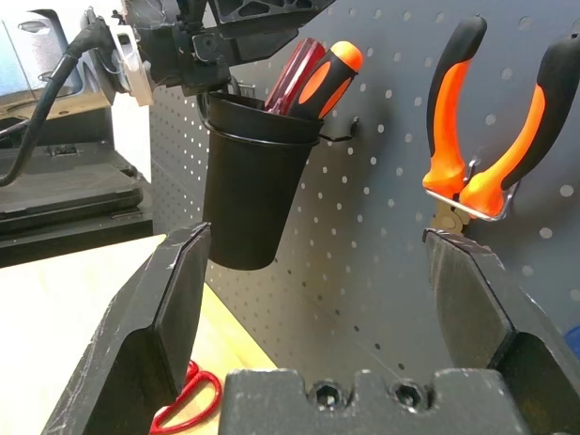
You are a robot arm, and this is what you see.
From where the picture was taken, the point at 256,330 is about 469 millimetres away.
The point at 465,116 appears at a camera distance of 220 millimetres.
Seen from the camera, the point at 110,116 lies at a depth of 1391 millimetres.
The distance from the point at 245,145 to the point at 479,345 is 182 millimetres.
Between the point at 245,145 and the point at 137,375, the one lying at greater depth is the point at 245,145.
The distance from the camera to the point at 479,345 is 88 millimetres.
